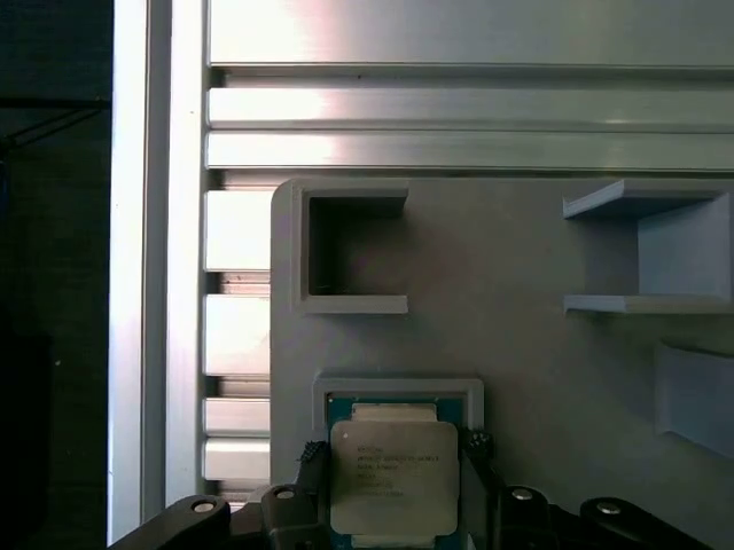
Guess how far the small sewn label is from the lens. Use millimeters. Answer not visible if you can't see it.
not visible

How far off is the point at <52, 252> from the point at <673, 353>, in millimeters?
~1195 millimetres

